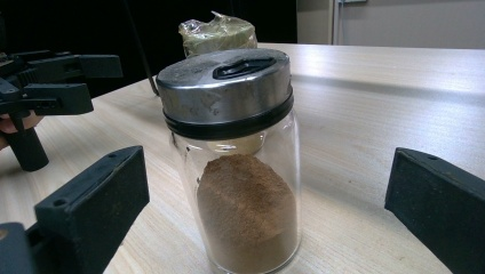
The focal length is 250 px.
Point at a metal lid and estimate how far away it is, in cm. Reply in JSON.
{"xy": [227, 87], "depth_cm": 8.1}
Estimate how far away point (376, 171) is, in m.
0.19
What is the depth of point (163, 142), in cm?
27.8
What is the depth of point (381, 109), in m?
0.27
